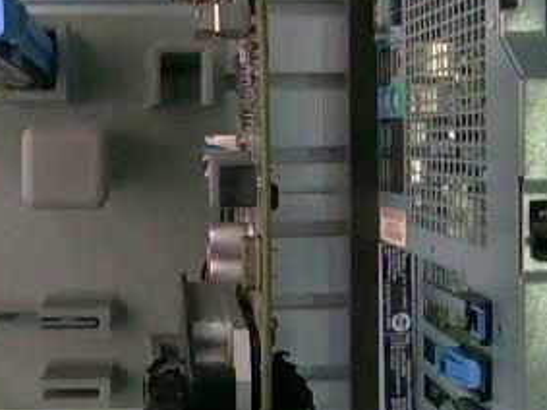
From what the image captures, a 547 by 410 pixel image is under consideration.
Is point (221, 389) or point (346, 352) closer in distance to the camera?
point (221, 389)

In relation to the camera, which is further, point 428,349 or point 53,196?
point 428,349

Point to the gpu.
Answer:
(254,260)

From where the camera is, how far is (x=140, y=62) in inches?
15.47

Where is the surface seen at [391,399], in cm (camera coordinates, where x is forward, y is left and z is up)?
(41.6, -6.1, -10.2)

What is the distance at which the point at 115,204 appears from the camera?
0.40 m

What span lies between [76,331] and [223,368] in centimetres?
25.6

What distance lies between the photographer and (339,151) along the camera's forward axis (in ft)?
1.37

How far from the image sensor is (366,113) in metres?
0.40

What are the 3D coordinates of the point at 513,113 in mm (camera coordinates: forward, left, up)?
(260, -79, 31)

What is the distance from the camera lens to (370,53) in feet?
1.31

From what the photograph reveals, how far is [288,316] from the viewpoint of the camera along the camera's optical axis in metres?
0.42

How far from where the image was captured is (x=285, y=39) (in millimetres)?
410

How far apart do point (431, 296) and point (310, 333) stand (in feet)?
0.26

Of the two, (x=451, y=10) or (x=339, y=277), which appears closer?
(x=451, y=10)

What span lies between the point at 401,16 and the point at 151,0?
0.13 metres

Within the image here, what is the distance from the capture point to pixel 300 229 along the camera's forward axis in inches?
16.48
